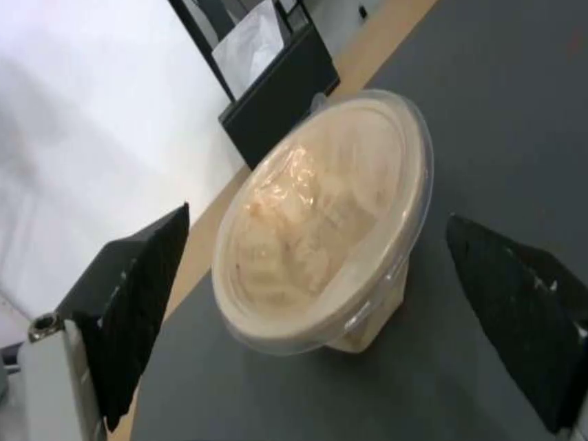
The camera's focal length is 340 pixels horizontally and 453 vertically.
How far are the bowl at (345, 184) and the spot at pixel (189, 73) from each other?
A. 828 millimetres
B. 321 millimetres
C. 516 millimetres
C
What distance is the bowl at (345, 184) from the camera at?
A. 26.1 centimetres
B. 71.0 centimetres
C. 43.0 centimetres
A
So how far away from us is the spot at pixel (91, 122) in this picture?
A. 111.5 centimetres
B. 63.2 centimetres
B
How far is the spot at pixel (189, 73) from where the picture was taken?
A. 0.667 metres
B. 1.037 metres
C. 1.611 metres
A
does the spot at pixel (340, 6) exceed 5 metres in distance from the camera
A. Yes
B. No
B
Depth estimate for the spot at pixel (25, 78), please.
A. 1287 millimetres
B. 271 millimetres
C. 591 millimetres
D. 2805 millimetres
C
